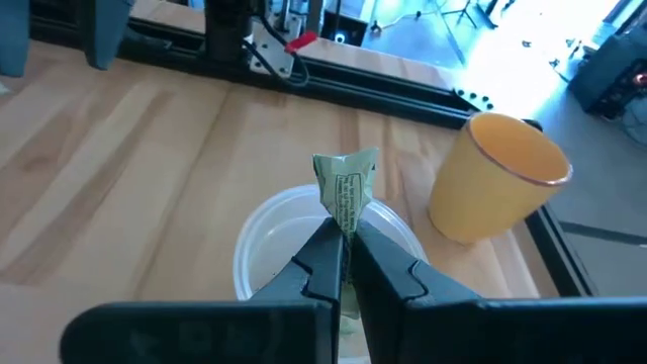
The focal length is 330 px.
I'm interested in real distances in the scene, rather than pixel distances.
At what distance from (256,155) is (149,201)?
0.109 m

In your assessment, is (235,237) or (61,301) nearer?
(61,301)

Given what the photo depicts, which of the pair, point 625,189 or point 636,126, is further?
point 636,126

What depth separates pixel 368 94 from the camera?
429 millimetres

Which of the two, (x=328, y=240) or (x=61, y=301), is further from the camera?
(x=61, y=301)

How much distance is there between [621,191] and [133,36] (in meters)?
2.589

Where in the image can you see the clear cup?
[302, 243]

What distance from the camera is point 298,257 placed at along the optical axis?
78mm

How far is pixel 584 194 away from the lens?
1873mm

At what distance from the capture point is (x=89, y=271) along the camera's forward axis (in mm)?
224

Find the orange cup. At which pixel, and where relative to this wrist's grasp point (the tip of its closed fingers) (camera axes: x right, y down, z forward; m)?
(494,173), offset (0.117, -0.023, 0.132)

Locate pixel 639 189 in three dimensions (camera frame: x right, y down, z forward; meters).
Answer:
(1.981, 0.060, 2.032)

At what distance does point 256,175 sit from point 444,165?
174 millimetres

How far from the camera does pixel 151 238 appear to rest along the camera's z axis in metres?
0.251

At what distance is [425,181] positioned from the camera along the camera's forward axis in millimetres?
364

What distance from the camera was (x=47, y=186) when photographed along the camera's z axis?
260mm

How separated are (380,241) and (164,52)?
0.403 meters

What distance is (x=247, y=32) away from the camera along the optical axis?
388 mm

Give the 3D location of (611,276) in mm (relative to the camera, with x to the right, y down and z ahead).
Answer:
(1313, 437, 1477)
